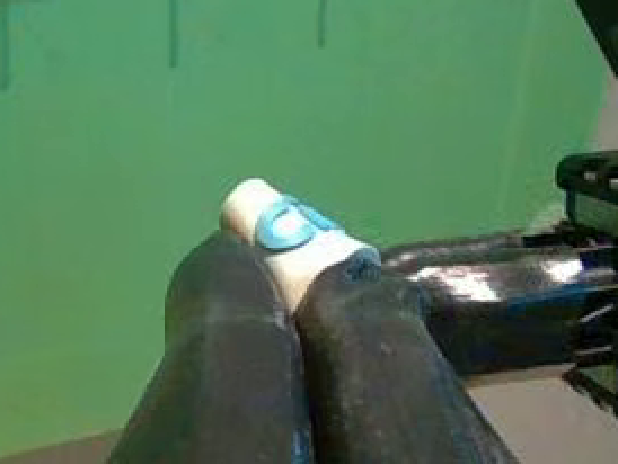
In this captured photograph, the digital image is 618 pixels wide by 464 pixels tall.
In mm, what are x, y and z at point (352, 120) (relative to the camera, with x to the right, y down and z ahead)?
(26, -70, 579)

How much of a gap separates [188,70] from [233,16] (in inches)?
1.53

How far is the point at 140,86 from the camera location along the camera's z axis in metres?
0.49

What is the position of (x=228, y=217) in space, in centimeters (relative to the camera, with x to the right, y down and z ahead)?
(-1.1, -0.2, 12.5)

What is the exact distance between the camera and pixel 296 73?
1.784 ft

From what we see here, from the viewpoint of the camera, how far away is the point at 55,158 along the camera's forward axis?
1.596 feet

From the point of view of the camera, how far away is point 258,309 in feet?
0.26

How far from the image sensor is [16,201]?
0.48m

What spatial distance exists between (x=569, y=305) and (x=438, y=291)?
2.8cm

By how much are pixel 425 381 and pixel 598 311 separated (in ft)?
0.44

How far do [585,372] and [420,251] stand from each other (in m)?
0.04

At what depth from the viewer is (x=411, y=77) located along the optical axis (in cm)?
58.7

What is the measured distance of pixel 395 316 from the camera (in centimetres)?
8.3

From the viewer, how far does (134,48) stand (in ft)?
1.59

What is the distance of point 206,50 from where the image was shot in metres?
0.51

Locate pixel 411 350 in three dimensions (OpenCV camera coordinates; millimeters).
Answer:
(8, 10, 77)

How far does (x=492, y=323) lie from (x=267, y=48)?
36.3cm
